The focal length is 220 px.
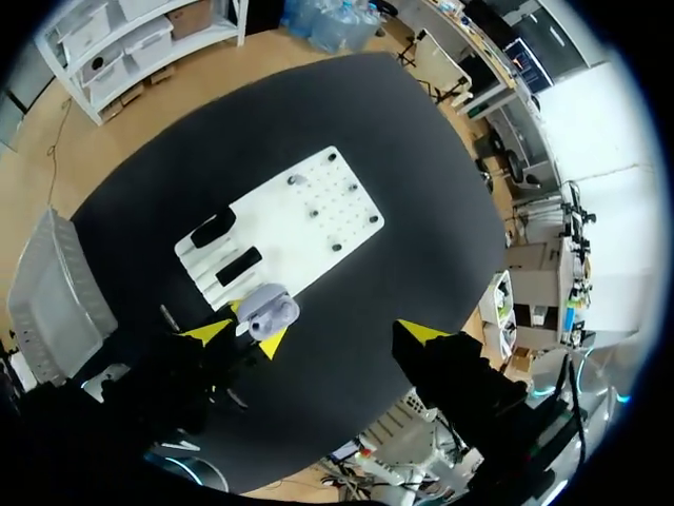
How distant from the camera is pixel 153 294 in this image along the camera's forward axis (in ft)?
0.826

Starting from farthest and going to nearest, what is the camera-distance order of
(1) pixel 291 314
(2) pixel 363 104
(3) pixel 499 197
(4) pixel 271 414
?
1. (3) pixel 499 197
2. (2) pixel 363 104
3. (4) pixel 271 414
4. (1) pixel 291 314

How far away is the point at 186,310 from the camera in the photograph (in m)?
0.267

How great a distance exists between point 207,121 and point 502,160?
2.894 m

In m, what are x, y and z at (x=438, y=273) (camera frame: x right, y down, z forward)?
(0.232, 0.056, 0.405)

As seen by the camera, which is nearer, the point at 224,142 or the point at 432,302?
the point at 224,142

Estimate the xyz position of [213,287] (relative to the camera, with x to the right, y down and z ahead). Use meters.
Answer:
(-0.150, 0.056, 0.276)

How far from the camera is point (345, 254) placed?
13.28 inches

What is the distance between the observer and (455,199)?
436 millimetres

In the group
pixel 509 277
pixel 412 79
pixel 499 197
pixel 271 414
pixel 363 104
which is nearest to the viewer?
pixel 271 414

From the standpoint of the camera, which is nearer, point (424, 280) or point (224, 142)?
point (224, 142)

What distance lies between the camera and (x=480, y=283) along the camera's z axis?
45.1cm

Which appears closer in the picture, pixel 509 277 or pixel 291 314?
pixel 291 314

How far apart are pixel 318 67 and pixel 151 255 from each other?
46.8cm

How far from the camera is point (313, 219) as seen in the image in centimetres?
32.6

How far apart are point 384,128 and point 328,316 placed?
0.368m

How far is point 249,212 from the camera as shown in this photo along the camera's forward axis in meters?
0.299

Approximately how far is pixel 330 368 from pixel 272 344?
0.602 ft

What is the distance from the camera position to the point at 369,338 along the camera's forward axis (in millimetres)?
351

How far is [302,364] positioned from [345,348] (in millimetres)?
75

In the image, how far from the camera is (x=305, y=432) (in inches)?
11.82

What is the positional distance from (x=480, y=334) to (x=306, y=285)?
1.911m

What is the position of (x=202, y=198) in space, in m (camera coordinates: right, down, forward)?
(-0.175, -0.069, 0.285)
